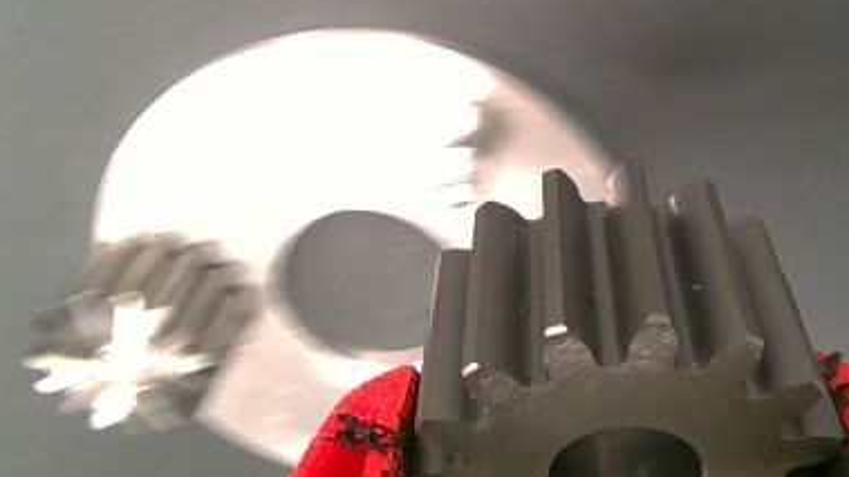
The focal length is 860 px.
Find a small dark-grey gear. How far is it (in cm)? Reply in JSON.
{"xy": [623, 410], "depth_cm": 7.8}
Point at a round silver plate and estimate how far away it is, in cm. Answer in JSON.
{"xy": [310, 126], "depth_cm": 19.6}
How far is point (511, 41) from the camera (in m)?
0.190
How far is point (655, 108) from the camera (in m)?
0.198
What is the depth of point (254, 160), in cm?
19.9
